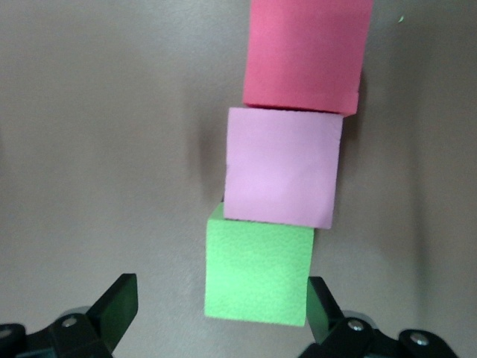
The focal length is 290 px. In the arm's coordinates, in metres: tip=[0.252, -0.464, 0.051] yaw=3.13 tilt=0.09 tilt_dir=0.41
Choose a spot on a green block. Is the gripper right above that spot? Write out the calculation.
Green block: pixel (258, 272)
Where the gripper would land: (223, 289)
Gap right in the image ≈ 0.021 m
Gap up in the image ≈ 0.009 m
Image right, in the arm's axes = (cos(yaw), sin(yaw)) = (cos(3.13), sin(3.13)) = (-1.000, 0.012)
Image up, in the arm's axes = (-sin(yaw), cos(yaw)) = (-0.012, -1.000)
Move = gap right × image right + gap up × image up = 0.021 × (-1.000, 0.012) + 0.009 × (-0.012, -1.000) = (-0.021, -0.009) m
Target = tip + move = (0.252, -0.464) + (-0.021, -0.009) = (0.231, -0.473) m
Length of the move = √((-0.021)² + (-0.009)²) = 0.023 m
Lined up (within 0.02 m)? 0.023 ≥ 0.02, so no
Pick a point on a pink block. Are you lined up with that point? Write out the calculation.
Pink block: pixel (280, 165)
Where the gripper would land: (223, 289)
Gap right in the image ≈ 0.033 m
Gap up in the image ≈ 0.070 m
Image right, in the arm's axes = (cos(yaw), sin(yaw)) = (cos(3.13), sin(3.13)) = (-1.000, 0.012)
Image up, in the arm's axes = (-sin(yaw), cos(yaw)) = (-0.012, -1.000)
Move = gap right × image right + gap up × image up = 0.033 × (-1.000, 0.012) + 0.070 × (-0.012, -1.000) = (-0.034, -0.070) m
Target = tip + move = (0.252, -0.464) + (-0.034, -0.070) = (0.218, -0.534) m
Length of the move = √((-0.034)² + (-0.070)²) = 0.078 m
Lined up (within 0.02 m)? 0.078 ≥ 0.02, so no
